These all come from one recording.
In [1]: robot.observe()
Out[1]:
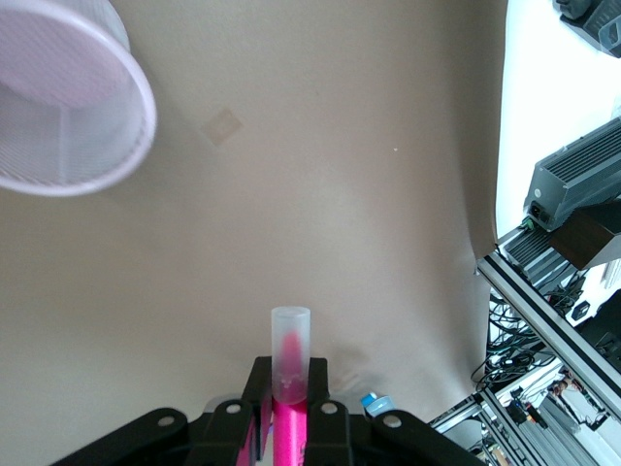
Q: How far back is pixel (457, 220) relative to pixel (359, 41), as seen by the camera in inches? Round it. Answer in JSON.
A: {"result_in": 10}
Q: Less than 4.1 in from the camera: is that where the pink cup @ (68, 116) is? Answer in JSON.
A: {"result": false}
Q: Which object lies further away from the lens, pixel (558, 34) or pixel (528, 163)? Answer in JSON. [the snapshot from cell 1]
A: {"result": "pixel (528, 163)"}
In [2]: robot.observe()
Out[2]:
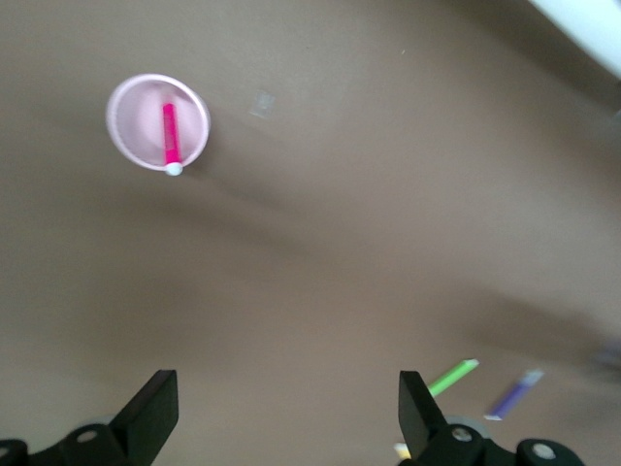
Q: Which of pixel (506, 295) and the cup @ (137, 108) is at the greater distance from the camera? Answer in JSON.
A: {"result": "pixel (506, 295)"}
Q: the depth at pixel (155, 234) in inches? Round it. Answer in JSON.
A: {"result_in": 20}
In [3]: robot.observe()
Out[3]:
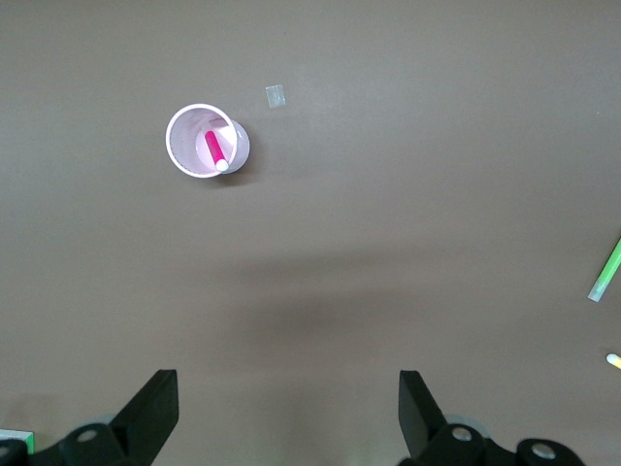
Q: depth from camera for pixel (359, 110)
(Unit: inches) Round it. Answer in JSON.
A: {"result_in": 22}
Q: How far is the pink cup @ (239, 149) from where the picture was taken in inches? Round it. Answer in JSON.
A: {"result_in": 20}
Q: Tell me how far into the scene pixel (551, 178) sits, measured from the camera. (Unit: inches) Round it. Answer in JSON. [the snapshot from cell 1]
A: {"result_in": 22}
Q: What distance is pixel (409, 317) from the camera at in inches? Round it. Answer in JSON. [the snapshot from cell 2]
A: {"result_in": 25}
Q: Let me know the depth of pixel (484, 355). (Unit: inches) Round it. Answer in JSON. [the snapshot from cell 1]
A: {"result_in": 49}
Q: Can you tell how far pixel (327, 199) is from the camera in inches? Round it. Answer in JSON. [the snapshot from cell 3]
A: {"result_in": 23}
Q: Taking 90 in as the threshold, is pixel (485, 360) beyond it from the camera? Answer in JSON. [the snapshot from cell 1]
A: {"result": false}
